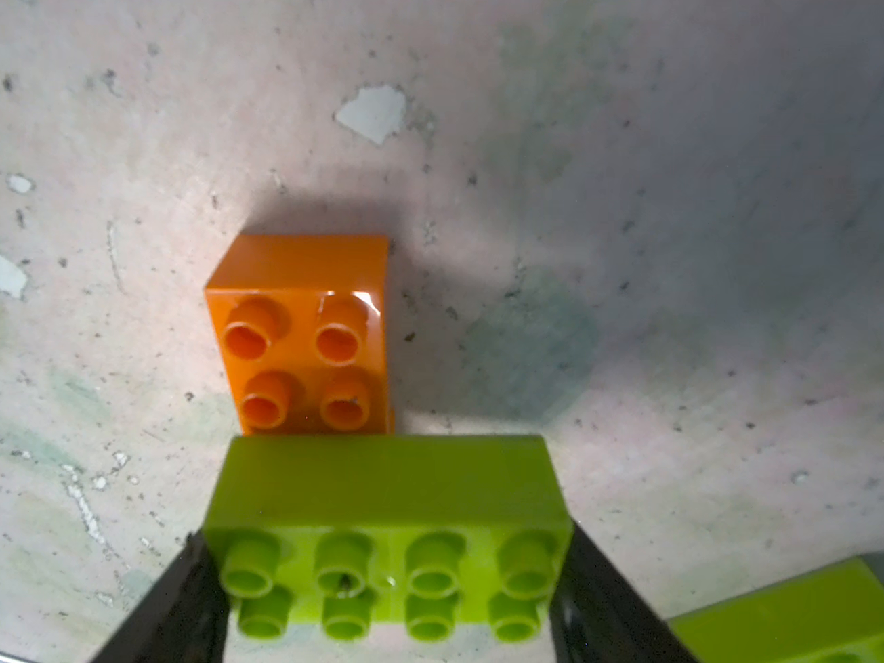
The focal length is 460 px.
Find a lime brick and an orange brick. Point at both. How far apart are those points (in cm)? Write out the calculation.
Lime brick: pixel (389, 506), depth ≈ 7.6 cm
Orange brick: pixel (302, 332), depth ≈ 8.0 cm
Difference across the image ≈ 3.1 cm
Depth difference = 8.0 - 7.6 = 0.4 cm
Straight-line distance = √(difference across the image² + depth difference²) = √(3.1² + 0.4²) = 3.1 cm
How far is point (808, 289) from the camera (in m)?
0.096
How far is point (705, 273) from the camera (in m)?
0.096
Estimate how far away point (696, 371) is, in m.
0.109
